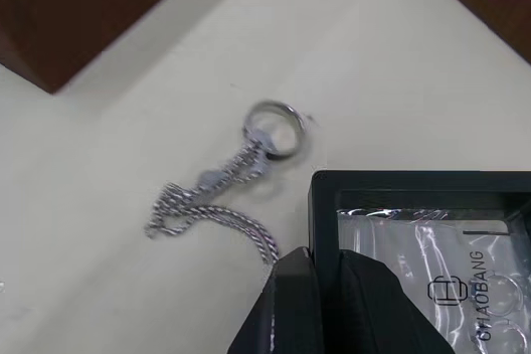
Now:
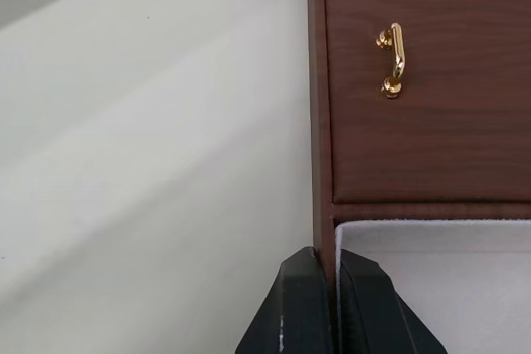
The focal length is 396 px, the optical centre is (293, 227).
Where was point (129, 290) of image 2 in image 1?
[432, 114]
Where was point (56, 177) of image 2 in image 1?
[341, 63]
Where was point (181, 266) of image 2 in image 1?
[456, 94]
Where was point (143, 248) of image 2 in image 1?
[425, 90]
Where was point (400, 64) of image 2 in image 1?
out of view
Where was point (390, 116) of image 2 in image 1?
out of view
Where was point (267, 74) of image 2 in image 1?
out of view
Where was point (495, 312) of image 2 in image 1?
out of view
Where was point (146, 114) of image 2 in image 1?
[376, 17]
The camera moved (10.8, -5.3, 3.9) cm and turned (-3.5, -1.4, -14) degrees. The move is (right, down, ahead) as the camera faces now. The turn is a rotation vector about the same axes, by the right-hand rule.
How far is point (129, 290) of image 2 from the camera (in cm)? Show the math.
Same point in image 1: (432, 114)
Lens distortion: small
With the camera's turn undone = (432, 114) rotated by (3.5, 1.4, 14) degrees = (472, 126)
Disparity in x = 472 − 129 = 343 px
Pixels from centre = 472 − 293 = 179 px
Depth = (focal length × move right − pixels from centre × move ahead) ÷ disparity = (396 × 10.8 − 179 × 3.9) ÷ 343 = (4276.8 − 698.1) ÷ 343 = 3578.7 ÷ 343 = 10.4 cm
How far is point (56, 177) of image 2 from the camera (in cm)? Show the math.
Same point in image 1: (341, 63)
Lens distortion: small
With the camera's turn undone = (341, 63) rotated by (3.5, 1.4, 14) degrees = (395, 52)
Disparity in x = 395 − 56 = 339 px
Pixels from centre = 395 − 293 = 102 px
Depth = (focal length × move right − pixels from centre × move ahead) ÷ disparity = (396 × 10.8 − 102 × 3.9) ÷ 339 = (4276.8 − 397.8) ÷ 339 = 3879 ÷ 339 = 11.4 cm
